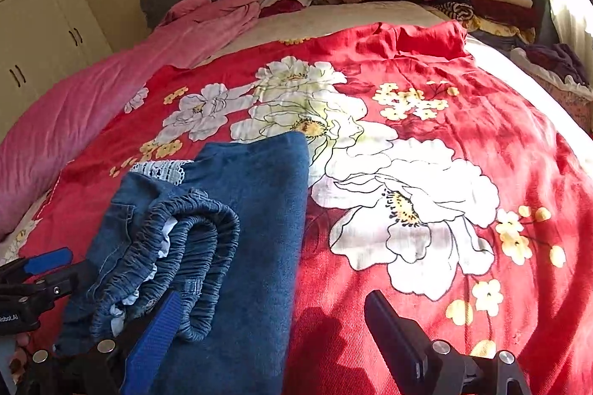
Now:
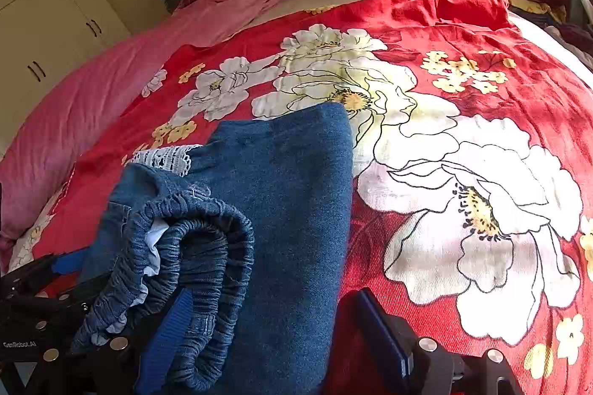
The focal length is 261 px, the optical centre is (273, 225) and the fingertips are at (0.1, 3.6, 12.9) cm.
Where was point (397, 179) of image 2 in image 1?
[340, 187]
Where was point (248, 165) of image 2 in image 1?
[230, 177]
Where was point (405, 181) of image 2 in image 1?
[346, 188]
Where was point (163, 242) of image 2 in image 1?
[175, 231]
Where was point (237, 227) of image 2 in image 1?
[228, 220]
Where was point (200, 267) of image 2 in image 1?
[195, 250]
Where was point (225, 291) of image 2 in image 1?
[213, 266]
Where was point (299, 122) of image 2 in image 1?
[270, 146]
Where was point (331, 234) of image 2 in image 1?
[292, 223]
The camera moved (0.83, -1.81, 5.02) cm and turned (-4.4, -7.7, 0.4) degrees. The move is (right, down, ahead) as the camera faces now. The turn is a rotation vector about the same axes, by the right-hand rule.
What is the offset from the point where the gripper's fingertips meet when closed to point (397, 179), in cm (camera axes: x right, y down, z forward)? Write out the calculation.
Same point in image 1: (340, 187)
Lens distortion: too large to triangulate
Estimated depth ≈ 12.7 cm
Right of the camera ≈ 6.7 cm
Down from the camera ≈ -2.4 cm
From the fingertips = (right, down, depth) − fingertips = (6.7, -2.4, 12.7) − (0.1, 3.6, 12.9) = (6.6, -6.0, -0.2) cm
Between the fingers? no
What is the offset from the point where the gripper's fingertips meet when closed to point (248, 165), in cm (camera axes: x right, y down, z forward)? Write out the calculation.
Same point in image 1: (230, 177)
Lens distortion: small
With the camera's turn undone = (230, 177) rotated by (4.4, 7.7, -0.4) degrees = (265, 157)
Parallax in x = 265 − 248 = 17 px
Pixels from centre = 265 − 273 = -8 px
Depth = (focal length × move right − pixels from centre × move ahead) / parallax = (261 × 0.83 − (-8) × 5.02) / 17 = (216.63 − (-40.16)) / 17 = 256.79 / 17 = 15.1 cm
Right of the camera = (x − centre x) × depth / focal length = (248 − 273) × 15.1 / 261 = -1.4 cm
Down from the camera = (y − centre y) × depth / focal length = (165 − 225) × 15.1 / 261 = -3.5 cm
From the fingertips = (right, down, depth) − fingertips = (-1.4, -3.5, 15.1) − (0.1, 3.6, 12.9) = (-1.5, -7.1, 2.2) cm
Between the fingers? no
